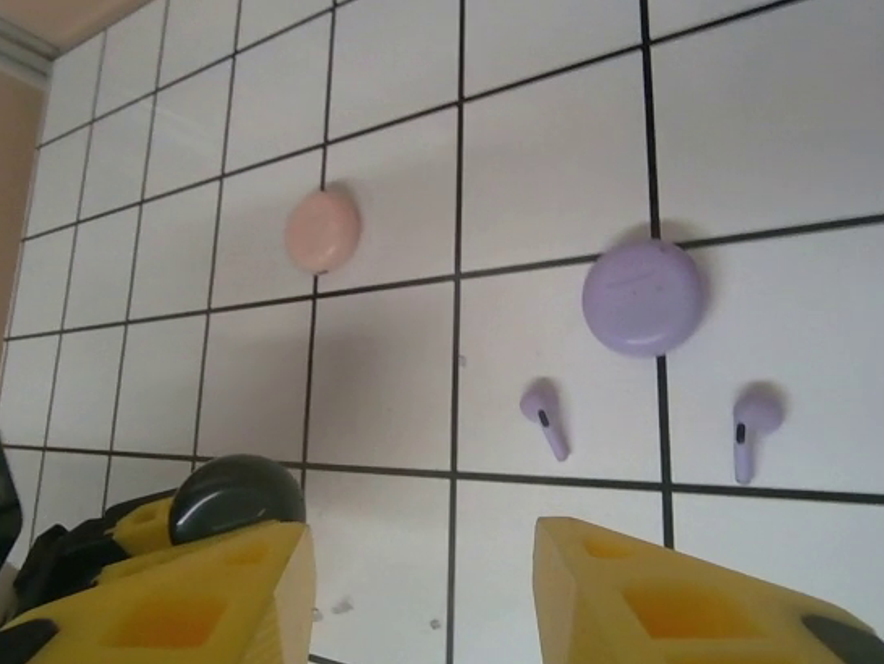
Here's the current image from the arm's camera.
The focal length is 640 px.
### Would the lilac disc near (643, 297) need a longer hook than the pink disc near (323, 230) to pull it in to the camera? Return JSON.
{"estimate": "no"}

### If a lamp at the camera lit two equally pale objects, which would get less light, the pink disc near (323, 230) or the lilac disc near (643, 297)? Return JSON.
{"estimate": "the pink disc"}

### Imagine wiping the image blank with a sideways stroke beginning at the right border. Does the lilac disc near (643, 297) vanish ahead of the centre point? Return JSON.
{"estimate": "yes"}

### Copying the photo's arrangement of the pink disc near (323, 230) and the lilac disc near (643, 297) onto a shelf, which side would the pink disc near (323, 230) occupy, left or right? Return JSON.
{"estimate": "left"}

